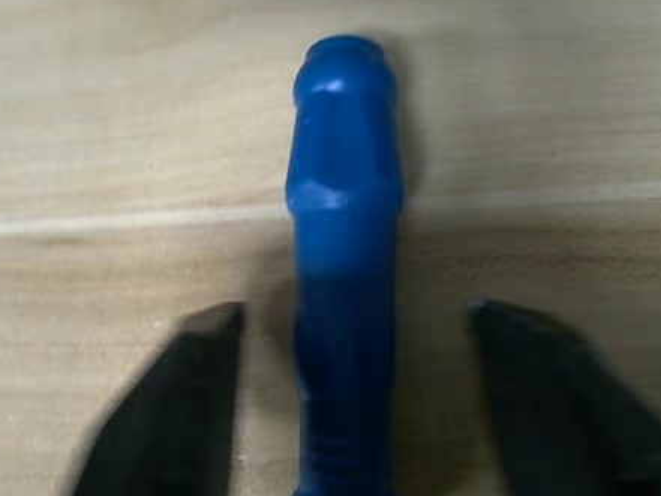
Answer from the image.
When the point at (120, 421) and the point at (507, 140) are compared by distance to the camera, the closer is the point at (120, 421).
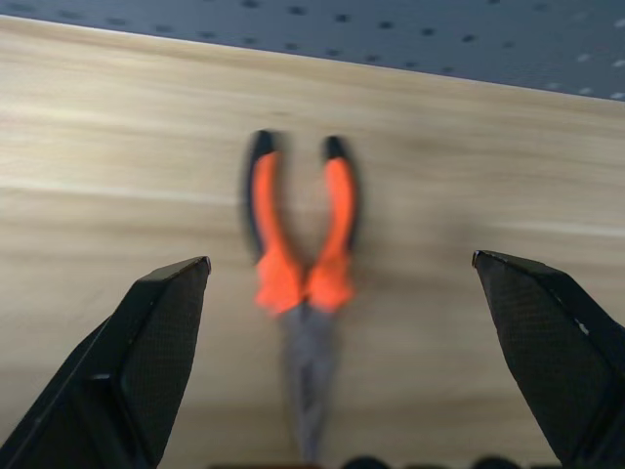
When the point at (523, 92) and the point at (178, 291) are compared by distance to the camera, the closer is the point at (178, 291).
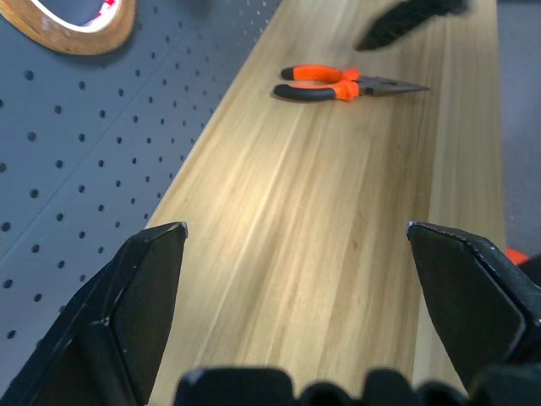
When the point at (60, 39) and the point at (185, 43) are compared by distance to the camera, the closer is the point at (60, 39).
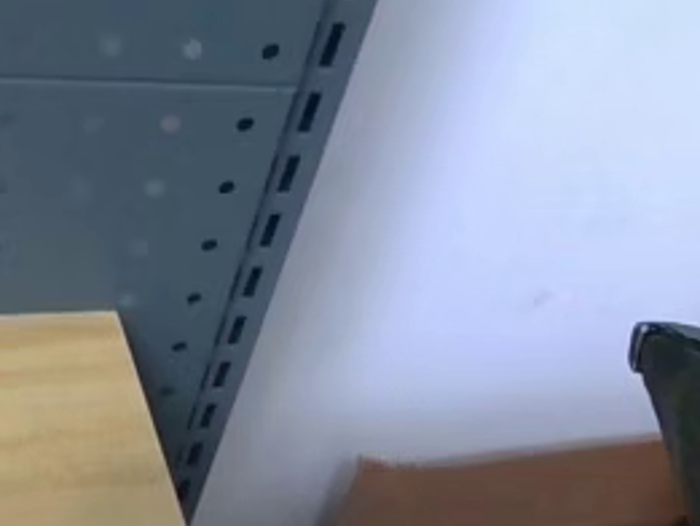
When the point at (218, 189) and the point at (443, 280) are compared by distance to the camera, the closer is the point at (218, 189).
